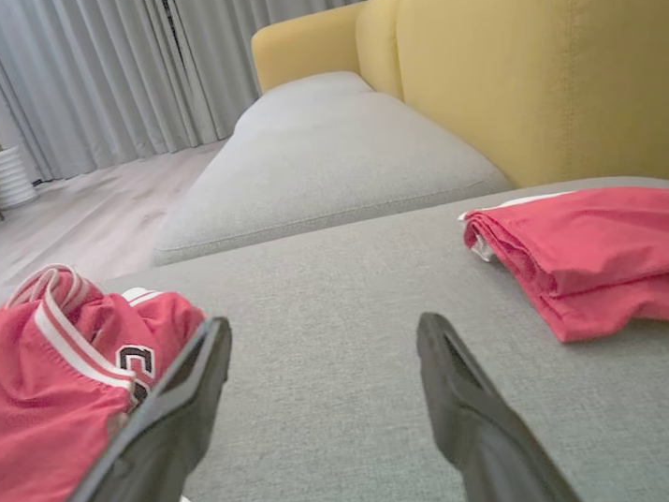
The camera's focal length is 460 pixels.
depth at the surface at column 154, row 195 ... 2453 millimetres.
lens-to-surface at column 278, row 479 distance ... 201 millimetres.
range to the surface at column 1, row 475 ... 185 millimetres.
lens-to-surface at column 660, row 274 distance ... 241 millimetres.
camera-to-surface at column 94, row 135 distance ... 3648 millimetres.
the surface at column 20, row 115 distance from lens ... 3543 millimetres.
